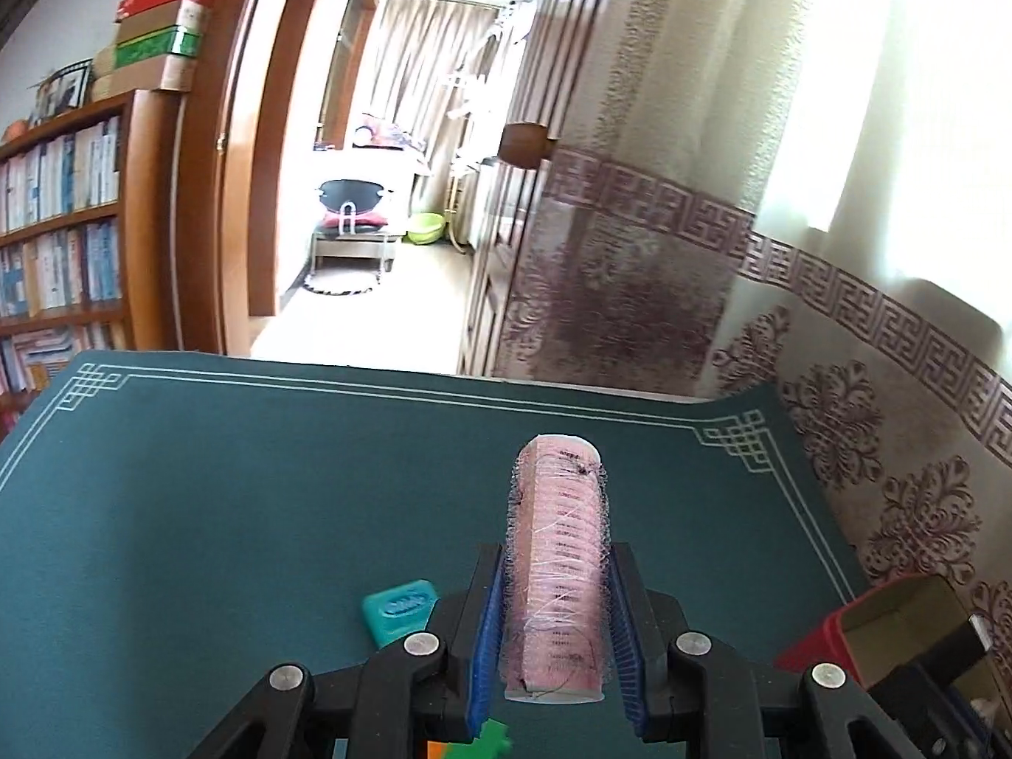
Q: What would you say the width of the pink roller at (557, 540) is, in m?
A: 0.023 m
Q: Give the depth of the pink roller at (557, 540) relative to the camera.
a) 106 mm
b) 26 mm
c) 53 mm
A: a) 106 mm
